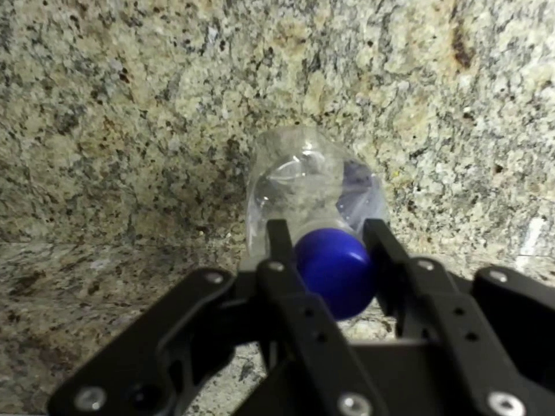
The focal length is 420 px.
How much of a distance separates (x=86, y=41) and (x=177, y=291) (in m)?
0.251

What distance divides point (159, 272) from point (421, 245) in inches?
8.75

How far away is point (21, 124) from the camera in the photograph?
0.316 meters

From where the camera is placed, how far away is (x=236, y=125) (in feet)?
1.053

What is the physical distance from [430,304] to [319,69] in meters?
0.235

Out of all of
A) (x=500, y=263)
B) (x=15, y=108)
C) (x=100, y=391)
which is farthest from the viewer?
(x=500, y=263)

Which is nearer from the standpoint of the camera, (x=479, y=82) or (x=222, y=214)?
(x=479, y=82)

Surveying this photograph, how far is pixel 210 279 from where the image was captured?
117 mm

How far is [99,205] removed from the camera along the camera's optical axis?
0.349 meters

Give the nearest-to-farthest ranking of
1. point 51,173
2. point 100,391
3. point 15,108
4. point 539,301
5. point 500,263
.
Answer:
1. point 100,391
2. point 539,301
3. point 15,108
4. point 51,173
5. point 500,263

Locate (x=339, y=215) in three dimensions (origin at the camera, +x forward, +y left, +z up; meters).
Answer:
(0.186, -0.026, -0.003)

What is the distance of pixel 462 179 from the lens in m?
0.347

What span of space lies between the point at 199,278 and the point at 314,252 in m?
0.048

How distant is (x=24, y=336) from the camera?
0.860ft

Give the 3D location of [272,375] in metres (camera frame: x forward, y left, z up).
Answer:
(0.088, 0.001, -0.035)

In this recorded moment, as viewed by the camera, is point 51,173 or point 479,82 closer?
point 479,82

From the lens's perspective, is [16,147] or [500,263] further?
[500,263]

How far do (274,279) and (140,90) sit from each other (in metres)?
0.238

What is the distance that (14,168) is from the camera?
1.089ft

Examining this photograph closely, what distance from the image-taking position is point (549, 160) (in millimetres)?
341

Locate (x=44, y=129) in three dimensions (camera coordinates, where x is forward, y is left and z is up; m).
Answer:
(0.319, 0.180, 0.061)

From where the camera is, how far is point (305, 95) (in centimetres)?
31.3

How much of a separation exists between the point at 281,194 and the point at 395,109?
0.162 m
